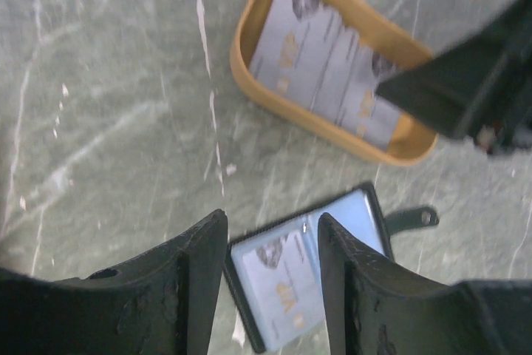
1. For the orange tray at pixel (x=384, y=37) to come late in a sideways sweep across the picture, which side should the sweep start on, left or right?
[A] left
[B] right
A
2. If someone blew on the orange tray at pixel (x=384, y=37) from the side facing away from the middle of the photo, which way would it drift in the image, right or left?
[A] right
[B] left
B
